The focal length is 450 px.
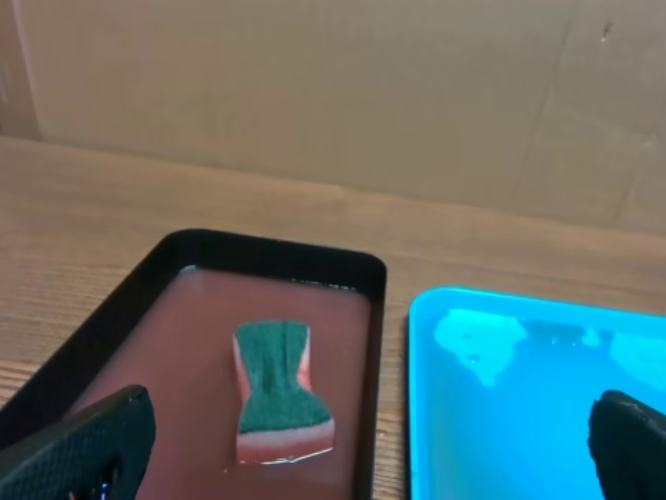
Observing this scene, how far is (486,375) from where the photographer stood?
32.7cm

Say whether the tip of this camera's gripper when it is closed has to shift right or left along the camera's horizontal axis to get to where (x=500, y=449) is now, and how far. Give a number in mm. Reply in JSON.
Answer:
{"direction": "right", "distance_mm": 97}

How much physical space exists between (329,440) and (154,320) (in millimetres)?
168

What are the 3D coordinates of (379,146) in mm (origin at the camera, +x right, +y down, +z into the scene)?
(62, -135, 586)

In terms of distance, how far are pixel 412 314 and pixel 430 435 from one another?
0.106 metres

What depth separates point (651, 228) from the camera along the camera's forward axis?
58.2cm

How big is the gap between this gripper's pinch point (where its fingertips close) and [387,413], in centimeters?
21.7

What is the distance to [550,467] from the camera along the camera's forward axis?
0.264 meters

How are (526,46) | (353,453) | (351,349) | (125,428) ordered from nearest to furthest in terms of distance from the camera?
(125,428) → (353,453) → (351,349) → (526,46)

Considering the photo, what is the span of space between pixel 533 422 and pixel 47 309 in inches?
14.36

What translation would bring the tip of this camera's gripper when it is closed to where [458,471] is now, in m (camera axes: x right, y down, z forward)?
(0.067, 0.097, 0.164)

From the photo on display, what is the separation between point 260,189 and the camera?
1.915 feet

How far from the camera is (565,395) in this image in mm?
315

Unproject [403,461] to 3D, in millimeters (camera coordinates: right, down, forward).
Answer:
(42, 127, 266)

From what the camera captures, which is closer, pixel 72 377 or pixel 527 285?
pixel 72 377

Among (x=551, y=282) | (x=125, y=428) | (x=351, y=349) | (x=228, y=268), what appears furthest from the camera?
(x=551, y=282)

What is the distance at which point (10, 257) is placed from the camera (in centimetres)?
41.4

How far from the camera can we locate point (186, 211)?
20.26 inches

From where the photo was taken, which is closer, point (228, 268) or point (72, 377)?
point (72, 377)

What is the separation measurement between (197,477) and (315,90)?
1.486ft

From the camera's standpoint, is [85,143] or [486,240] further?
[85,143]

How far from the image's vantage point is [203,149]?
24.52 inches

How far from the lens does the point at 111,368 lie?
1.009ft

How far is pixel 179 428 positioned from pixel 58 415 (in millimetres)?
66

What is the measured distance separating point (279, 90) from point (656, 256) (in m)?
0.513

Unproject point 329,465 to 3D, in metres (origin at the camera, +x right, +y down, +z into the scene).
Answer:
(-0.001, 0.124, 0.259)

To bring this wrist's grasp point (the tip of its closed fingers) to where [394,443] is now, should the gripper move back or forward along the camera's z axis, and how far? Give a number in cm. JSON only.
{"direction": "forward", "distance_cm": 18.2}
